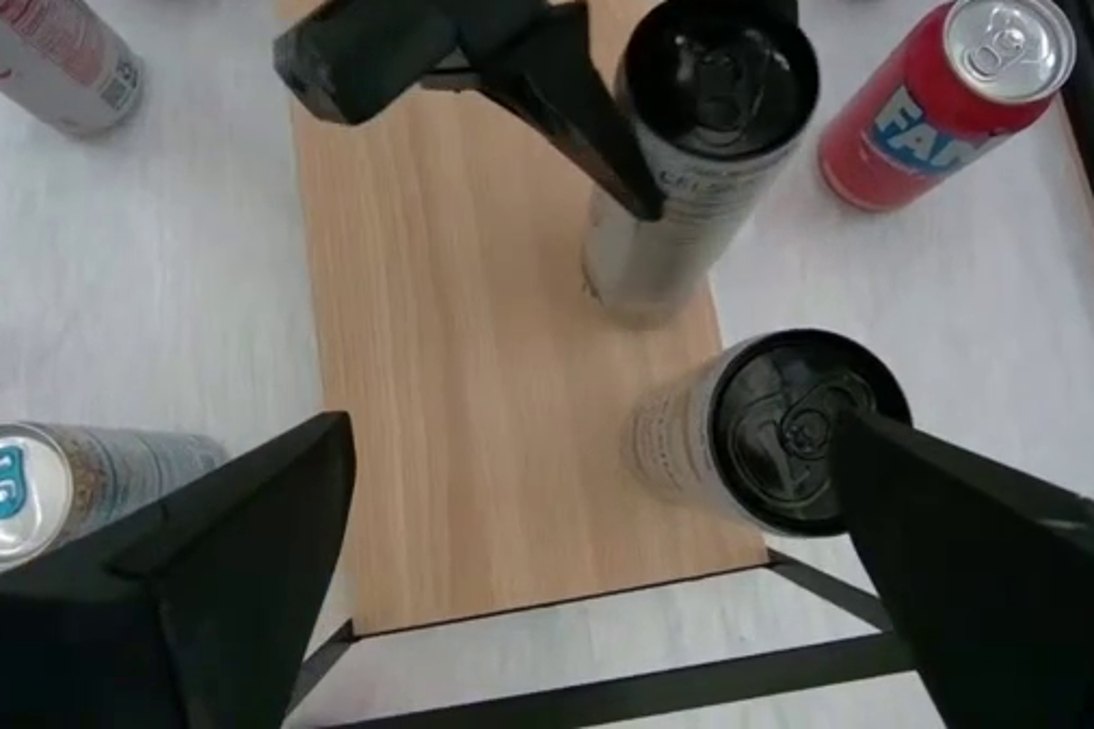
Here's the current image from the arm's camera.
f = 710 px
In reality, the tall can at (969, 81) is 0.062 m wide.
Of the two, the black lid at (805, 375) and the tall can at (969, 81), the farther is the tall can.
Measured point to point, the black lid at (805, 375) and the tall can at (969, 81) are 0.187 m apart.
